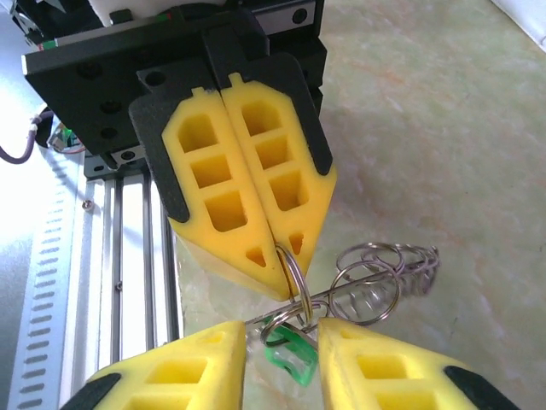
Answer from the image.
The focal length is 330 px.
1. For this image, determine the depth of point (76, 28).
0.270 m.
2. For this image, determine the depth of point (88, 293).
0.299 m.
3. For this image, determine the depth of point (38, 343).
0.281 m.
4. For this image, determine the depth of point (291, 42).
0.136 m.
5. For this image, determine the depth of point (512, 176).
0.338 m.
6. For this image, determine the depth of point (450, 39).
0.441 m.
